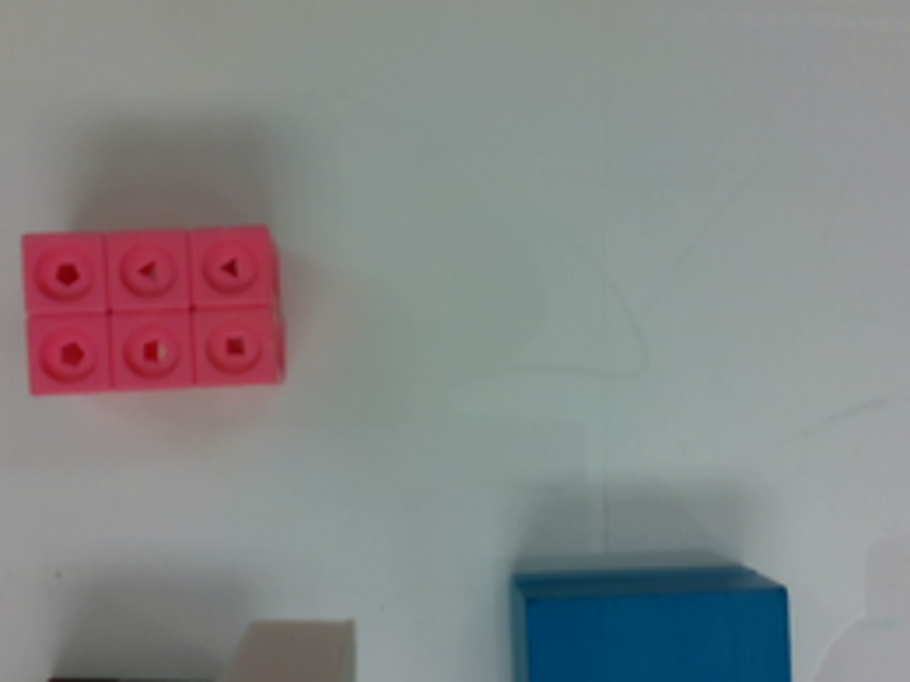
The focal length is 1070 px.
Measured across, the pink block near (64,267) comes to 18 mm.
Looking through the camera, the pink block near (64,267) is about 264 mm away.
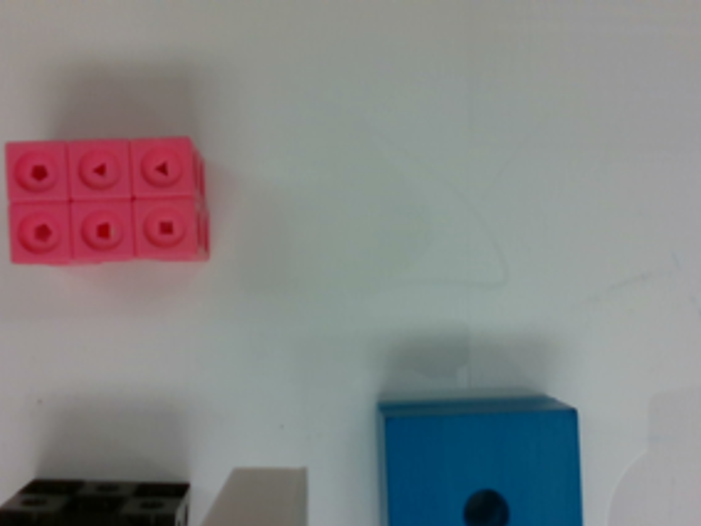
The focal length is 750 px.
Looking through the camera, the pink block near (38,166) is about 251 mm away.
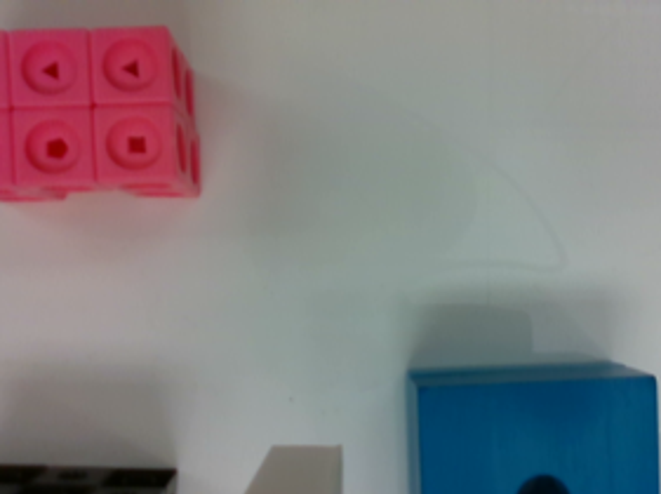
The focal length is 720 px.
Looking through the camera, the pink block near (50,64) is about 183 mm away.
